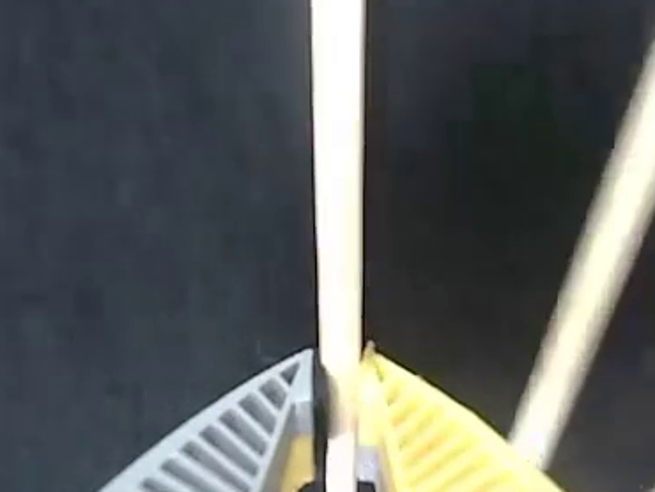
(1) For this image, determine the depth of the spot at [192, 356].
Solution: 14.6 centimetres from the camera.
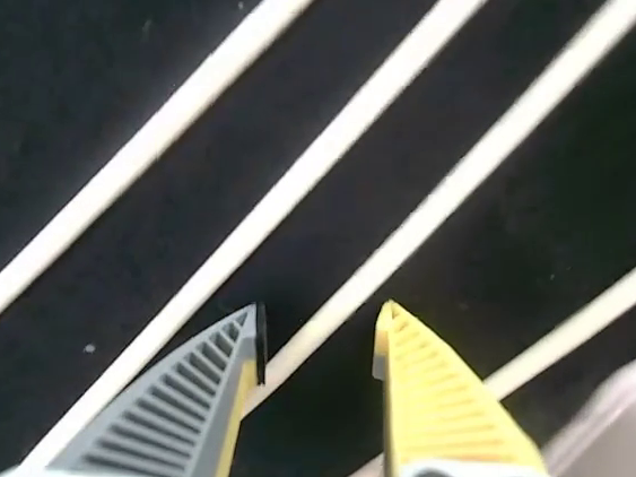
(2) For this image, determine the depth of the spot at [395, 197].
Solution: 11.9 centimetres from the camera.
